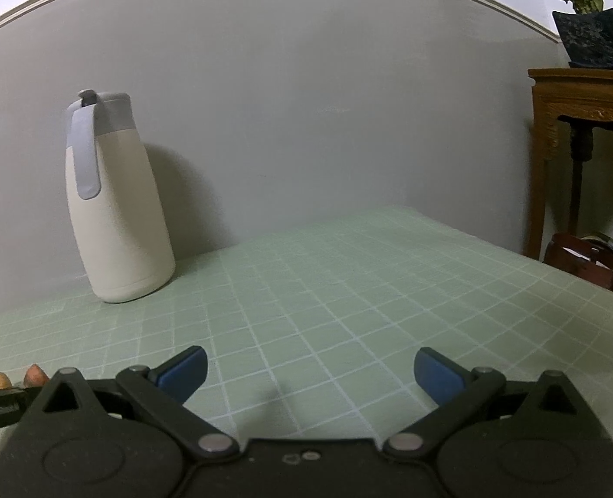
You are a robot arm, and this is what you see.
Quick one: depth of the surface at (445, 394)?
1. 14.2 cm
2. 21.2 cm
3. 9.6 cm
Answer:
3
dist the surface at (539, 259) to the surface at (260, 148)?
1. 73.8 cm
2. 47.7 cm
Answer:
1
What's the camera's distance to the surface at (221, 84)?
1. 45.4 cm
2. 32.1 cm
3. 64.3 cm
4. 91.0 cm
Answer:
1
Need depth of the surface at (264, 346) from the camera.
1. 14.5 cm
2. 25.7 cm
3. 8.2 cm
Answer:
2
please estimate depth for the surface at (306, 361)
1. 33.5 cm
2. 23.3 cm
Answer:
2
How much deeper does the surface at (539, 259) sit in the image than the surface at (175, 161)?
1. 22.8 cm
2. 44.4 cm
3. 11.8 cm
Answer:
1
What's the straight distance from the surface at (306, 361) over to the surface at (221, 84)?
1. 43.3 cm
2. 92.6 cm
3. 198.0 cm
Answer:
1
Tell me the distance from the viewpoint to the surface at (260, 148).
1. 50.4 cm
2. 22.9 cm
3. 34.0 cm
4. 74.8 cm
Answer:
1
